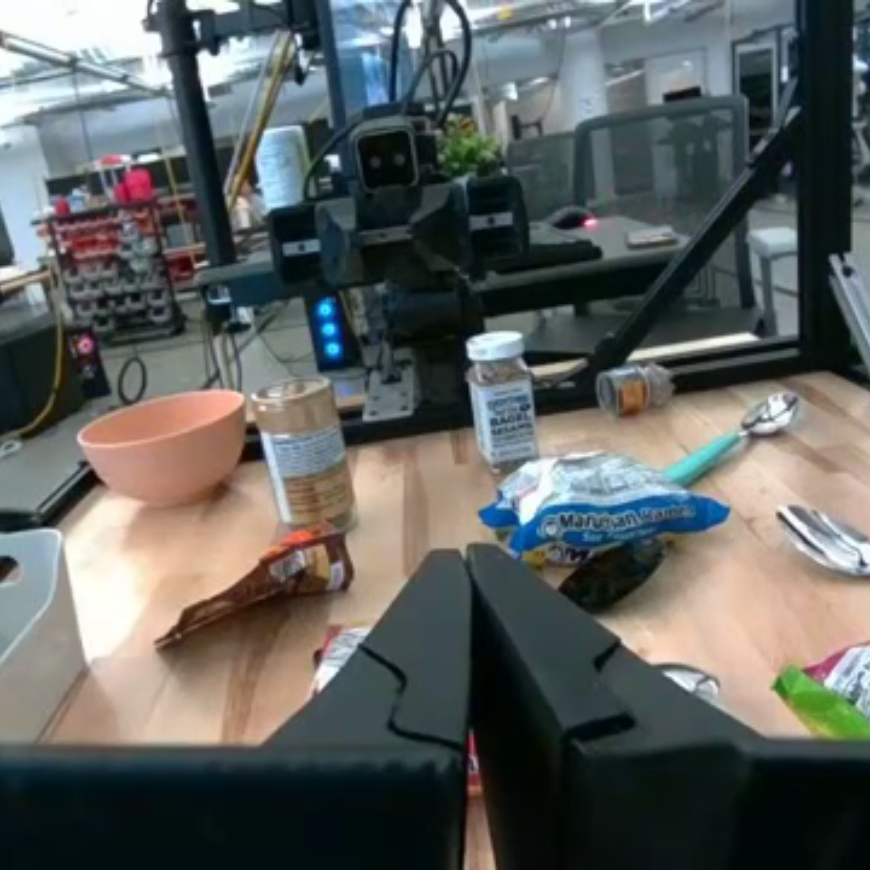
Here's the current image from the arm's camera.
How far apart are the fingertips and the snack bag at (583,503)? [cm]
34.9 cm.

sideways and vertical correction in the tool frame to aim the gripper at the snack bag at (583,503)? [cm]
Right by 9.9 cm; down by 12.8 cm.

